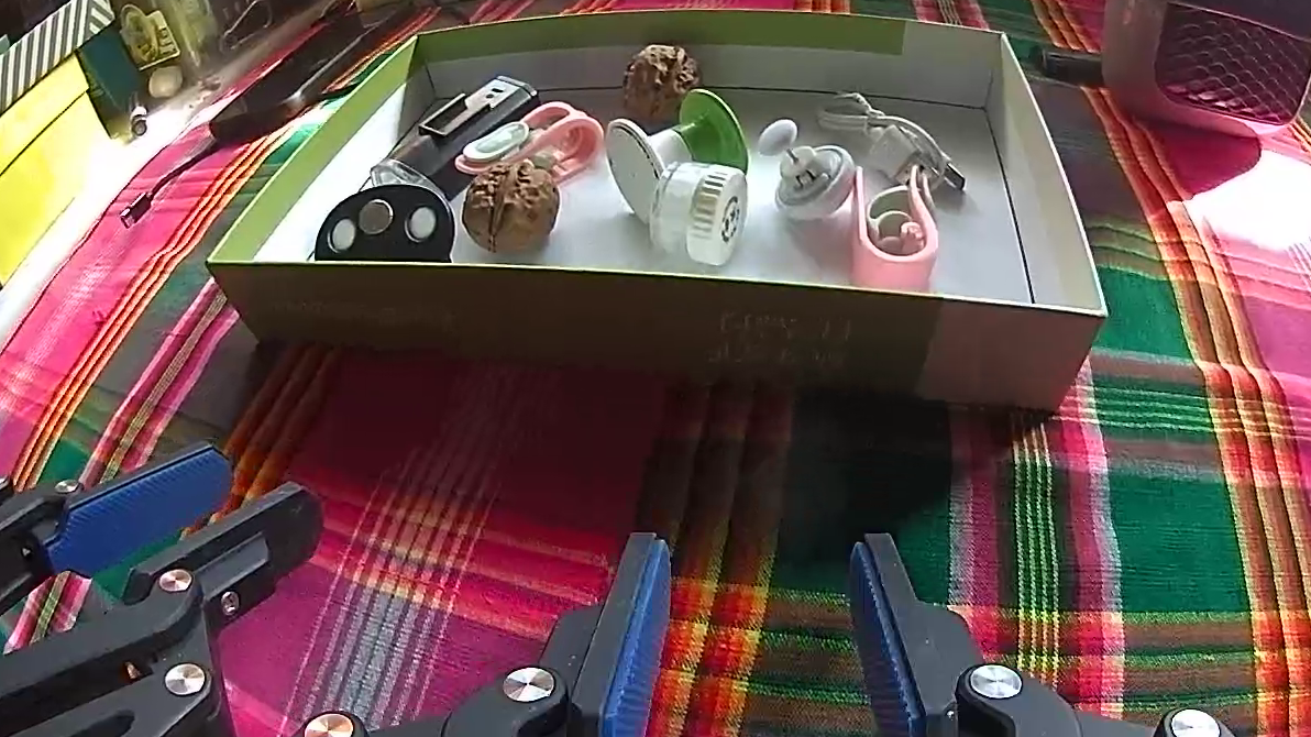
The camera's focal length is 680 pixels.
Edge to edge, how wide is the white cap at (700, 200)? ~2.5 cm.
What's the distance from my viewpoint to the white shallow box? ~13.2 cm.
From the camera, how far is the white cap at (700, 200)? ~16.7 cm.
